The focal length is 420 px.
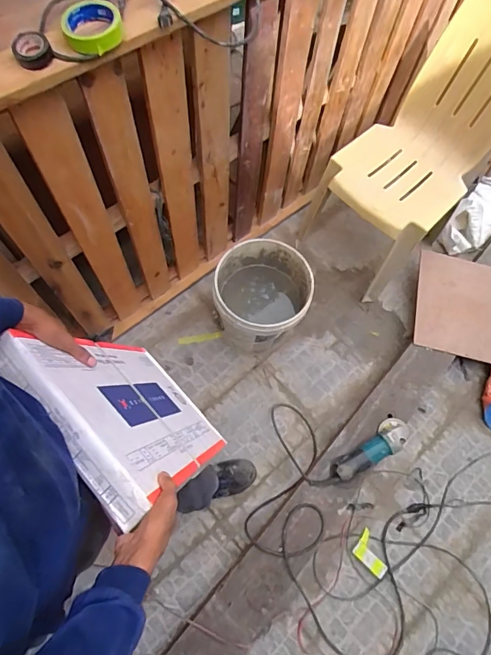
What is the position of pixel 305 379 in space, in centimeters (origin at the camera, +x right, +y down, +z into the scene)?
(21.9, 19.0, 153.1)

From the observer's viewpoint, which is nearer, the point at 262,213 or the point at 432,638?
the point at 432,638

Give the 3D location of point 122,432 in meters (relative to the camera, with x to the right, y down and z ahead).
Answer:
(-0.174, 0.148, 0.597)

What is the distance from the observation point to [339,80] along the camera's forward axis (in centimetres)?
133.4

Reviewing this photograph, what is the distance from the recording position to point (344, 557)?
129.3cm

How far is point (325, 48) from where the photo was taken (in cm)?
113.6

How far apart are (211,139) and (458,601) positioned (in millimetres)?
1523

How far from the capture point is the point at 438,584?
128.9 cm

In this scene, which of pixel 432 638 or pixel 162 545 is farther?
pixel 432 638

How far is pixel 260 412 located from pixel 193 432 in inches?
25.48

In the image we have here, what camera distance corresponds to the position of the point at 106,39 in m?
0.676

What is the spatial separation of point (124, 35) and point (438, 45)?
974mm

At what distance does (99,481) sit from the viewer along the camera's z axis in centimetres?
52.1

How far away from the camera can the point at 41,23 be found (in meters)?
0.717

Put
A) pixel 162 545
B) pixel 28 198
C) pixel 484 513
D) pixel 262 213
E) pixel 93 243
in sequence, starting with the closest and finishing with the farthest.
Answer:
pixel 162 545
pixel 28 198
pixel 93 243
pixel 484 513
pixel 262 213

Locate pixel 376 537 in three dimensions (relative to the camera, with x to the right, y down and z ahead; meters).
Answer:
(0.419, 0.670, 1.338)

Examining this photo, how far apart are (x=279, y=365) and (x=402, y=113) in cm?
95.3

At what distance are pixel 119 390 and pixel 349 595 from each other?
1031mm

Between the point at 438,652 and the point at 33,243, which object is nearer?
the point at 33,243

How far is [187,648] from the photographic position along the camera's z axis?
1.103m

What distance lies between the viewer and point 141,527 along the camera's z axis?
499 millimetres

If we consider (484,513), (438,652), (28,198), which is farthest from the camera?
(484,513)

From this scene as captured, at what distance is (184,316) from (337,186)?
0.711m
